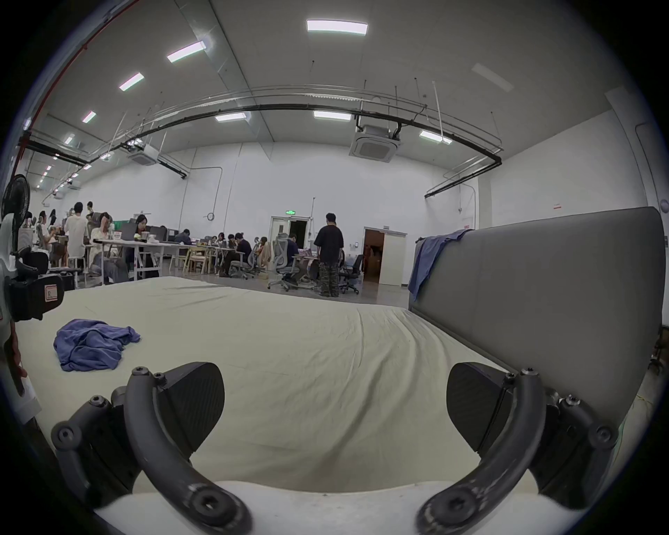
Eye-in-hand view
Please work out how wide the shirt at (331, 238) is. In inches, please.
~21.8 in.

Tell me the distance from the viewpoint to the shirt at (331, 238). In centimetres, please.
~375.5 cm.

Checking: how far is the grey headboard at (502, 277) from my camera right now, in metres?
~0.541 m.

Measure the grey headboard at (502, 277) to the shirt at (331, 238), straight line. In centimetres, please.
~333.4 cm.

